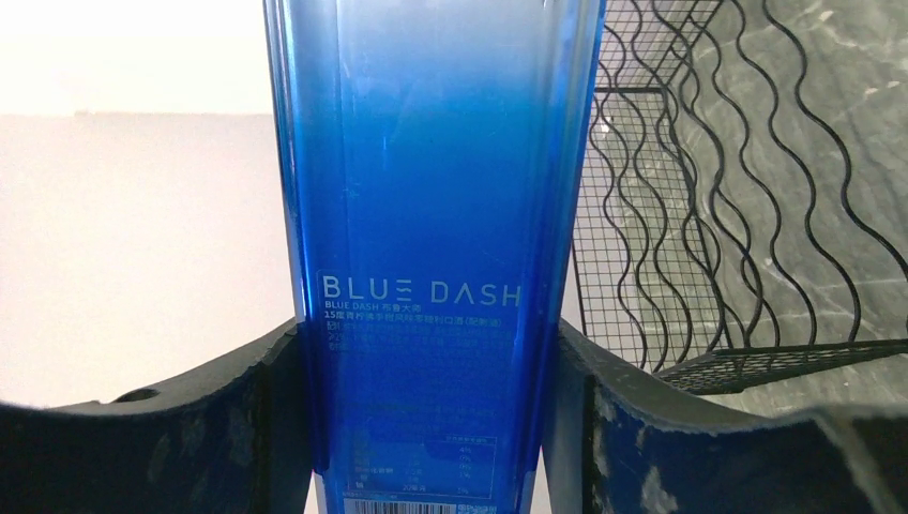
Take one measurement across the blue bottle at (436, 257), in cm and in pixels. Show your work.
Actual size ≈ 5.6 cm
Opposite edges: (290, 257), (566, 257)
Size in the image = 566 − 290 = 276 px
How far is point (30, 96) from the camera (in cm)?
65.6
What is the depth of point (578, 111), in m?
0.083
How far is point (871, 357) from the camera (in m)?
0.308
